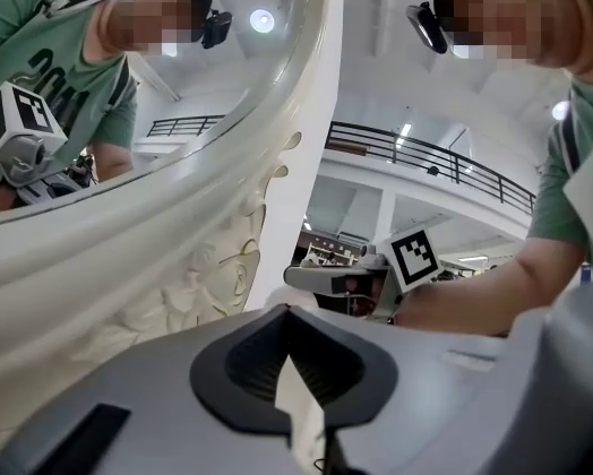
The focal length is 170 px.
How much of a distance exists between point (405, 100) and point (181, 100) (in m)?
6.314

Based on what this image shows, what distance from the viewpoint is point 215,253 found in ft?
0.473

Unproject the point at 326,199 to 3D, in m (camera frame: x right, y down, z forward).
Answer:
(0.701, -0.870, 3.866)

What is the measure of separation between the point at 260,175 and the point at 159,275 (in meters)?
0.135

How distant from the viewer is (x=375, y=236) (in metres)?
2.477

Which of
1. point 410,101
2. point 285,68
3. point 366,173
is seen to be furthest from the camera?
point 410,101

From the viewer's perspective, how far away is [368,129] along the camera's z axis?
3.022 m

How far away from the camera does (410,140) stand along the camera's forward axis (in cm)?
285.9

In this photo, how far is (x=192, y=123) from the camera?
331.5cm

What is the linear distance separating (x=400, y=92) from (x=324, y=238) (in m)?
4.944

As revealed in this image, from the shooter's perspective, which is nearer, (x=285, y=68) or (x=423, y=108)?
(x=285, y=68)

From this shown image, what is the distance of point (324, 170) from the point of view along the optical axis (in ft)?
9.336

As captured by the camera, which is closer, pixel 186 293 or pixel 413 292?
pixel 186 293

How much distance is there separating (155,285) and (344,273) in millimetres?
177

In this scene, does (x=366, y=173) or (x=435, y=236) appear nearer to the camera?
(x=366, y=173)

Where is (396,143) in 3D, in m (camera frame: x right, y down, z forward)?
(2.039, -1.836, 2.881)

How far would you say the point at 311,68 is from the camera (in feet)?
0.644

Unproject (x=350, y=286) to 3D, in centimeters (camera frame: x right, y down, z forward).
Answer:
(6.2, 5.7, 19.2)

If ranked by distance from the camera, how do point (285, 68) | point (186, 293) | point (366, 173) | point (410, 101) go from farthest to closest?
point (410, 101) > point (366, 173) > point (285, 68) > point (186, 293)

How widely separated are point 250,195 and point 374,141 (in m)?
3.738

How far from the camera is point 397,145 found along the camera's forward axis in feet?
9.505

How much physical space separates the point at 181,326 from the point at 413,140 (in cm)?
422.1

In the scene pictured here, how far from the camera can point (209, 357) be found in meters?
0.057
